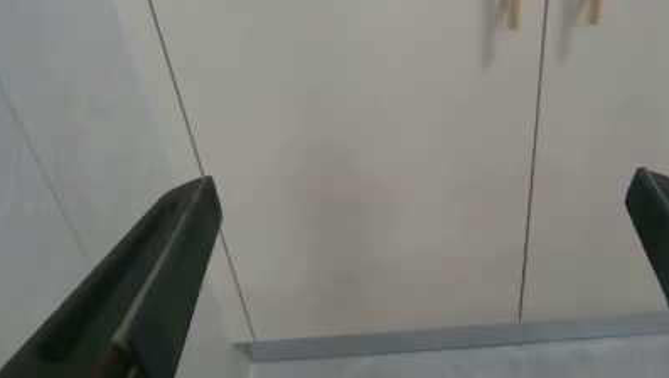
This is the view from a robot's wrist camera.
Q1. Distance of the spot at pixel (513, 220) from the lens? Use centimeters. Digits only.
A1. 62.4

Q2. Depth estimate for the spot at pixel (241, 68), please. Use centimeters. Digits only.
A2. 53.6

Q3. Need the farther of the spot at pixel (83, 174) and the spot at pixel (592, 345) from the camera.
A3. spot at pixel (592, 345)

